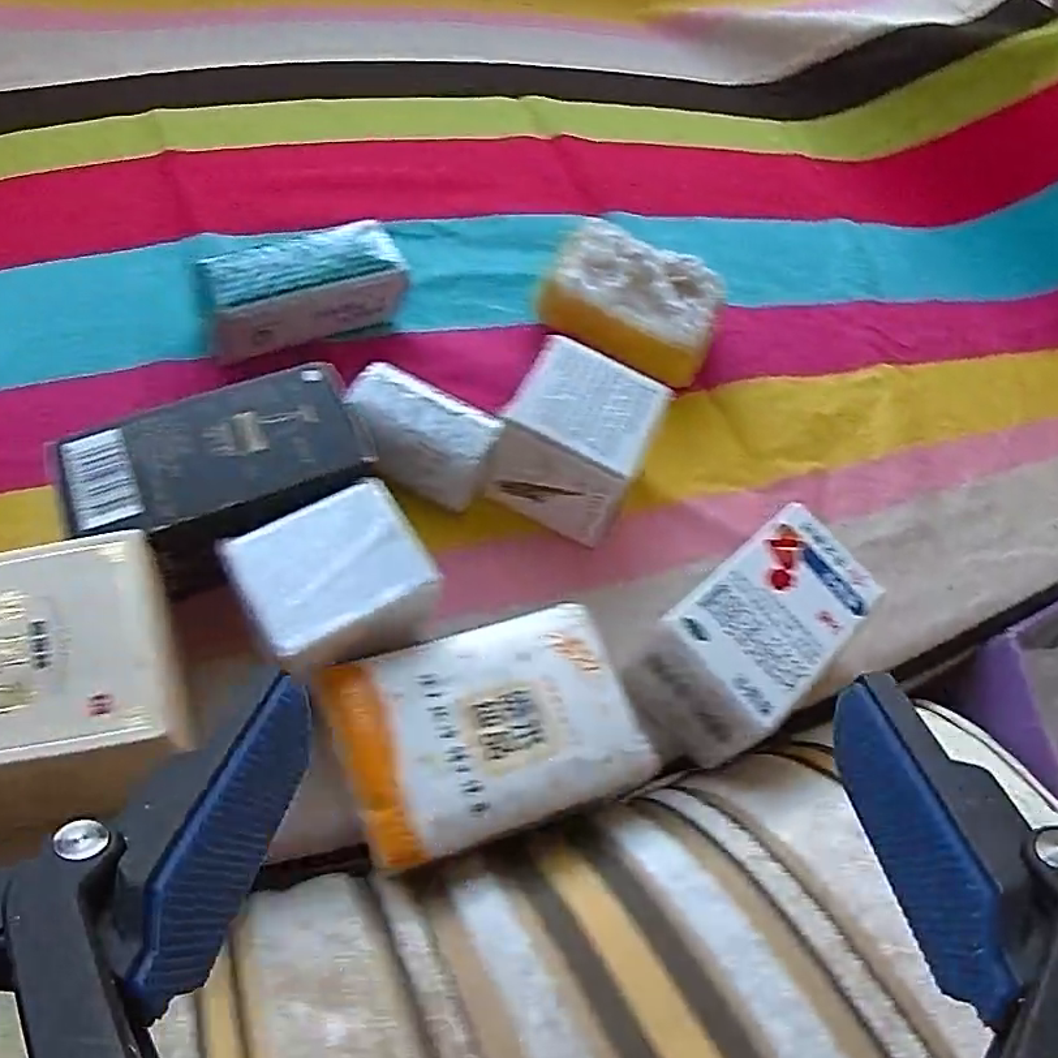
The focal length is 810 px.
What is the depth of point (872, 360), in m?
0.355
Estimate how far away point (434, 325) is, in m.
0.291
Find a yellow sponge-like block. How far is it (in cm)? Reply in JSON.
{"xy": [644, 304], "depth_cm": 28.7}
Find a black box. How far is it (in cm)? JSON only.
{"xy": [224, 461], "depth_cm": 19.1}
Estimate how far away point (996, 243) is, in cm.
46.4
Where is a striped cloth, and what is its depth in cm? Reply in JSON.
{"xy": [29, 50], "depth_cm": 33.0}
